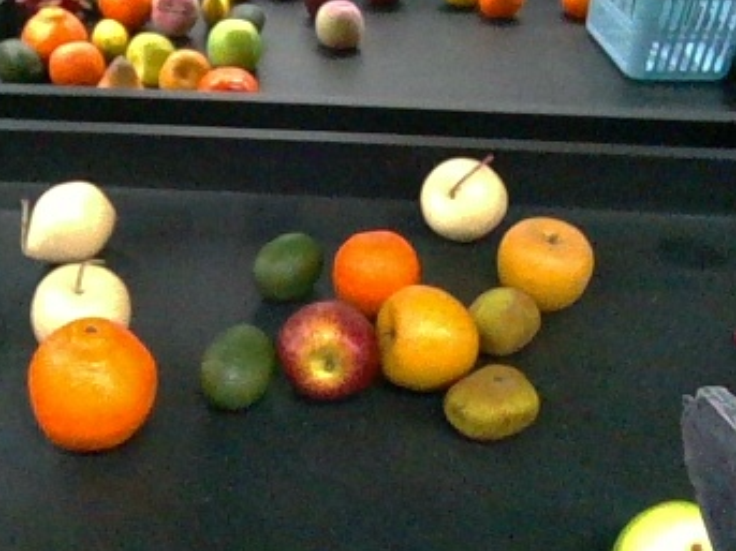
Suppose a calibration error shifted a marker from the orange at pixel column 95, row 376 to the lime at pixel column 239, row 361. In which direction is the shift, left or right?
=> Right.
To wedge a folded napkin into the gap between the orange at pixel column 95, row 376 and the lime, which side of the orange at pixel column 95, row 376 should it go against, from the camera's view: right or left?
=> Right.
